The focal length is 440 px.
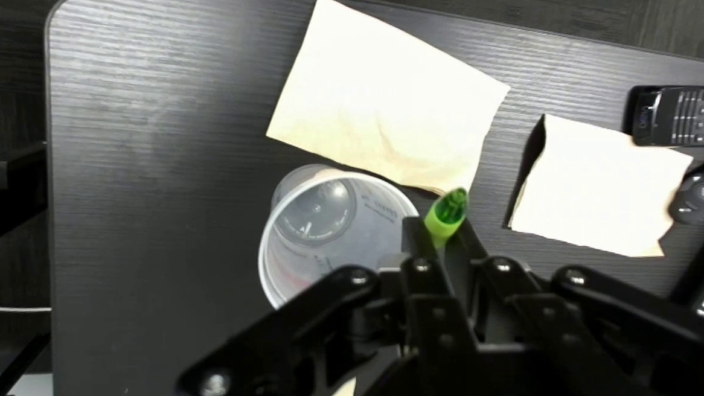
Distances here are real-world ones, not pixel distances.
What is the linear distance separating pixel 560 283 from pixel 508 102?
0.880 ft

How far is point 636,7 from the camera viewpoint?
1.400 meters

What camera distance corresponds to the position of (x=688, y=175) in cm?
40.4

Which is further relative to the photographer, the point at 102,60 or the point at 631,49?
the point at 631,49

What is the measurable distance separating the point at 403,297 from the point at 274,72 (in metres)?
0.239

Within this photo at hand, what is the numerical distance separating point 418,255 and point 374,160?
0.210 metres

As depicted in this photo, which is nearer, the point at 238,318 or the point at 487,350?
the point at 487,350

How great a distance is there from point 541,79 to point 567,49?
0.032m

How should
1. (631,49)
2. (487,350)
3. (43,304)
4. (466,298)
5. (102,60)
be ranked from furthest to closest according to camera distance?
(43,304)
(631,49)
(102,60)
(466,298)
(487,350)

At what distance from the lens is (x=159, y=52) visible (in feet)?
0.961

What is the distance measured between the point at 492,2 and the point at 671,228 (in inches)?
41.77

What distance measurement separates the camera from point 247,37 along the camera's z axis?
0.994ft

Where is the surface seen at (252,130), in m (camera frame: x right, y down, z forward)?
(-0.071, -0.048, 0.318)

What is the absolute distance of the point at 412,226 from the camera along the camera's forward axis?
15.7 cm

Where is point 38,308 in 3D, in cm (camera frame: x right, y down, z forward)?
(-79.7, 28.1, 113.2)

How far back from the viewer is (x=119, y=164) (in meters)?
0.303

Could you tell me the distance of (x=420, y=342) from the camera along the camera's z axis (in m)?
0.088

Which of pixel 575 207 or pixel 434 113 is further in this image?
pixel 575 207

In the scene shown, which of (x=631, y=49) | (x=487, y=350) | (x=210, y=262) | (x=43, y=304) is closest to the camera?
(x=487, y=350)

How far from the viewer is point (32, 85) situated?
1020 mm

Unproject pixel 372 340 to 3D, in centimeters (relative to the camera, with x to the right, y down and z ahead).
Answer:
(0.6, 4.0, 12.3)

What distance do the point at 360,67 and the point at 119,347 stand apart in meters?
0.274

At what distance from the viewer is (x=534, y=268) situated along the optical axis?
402 millimetres
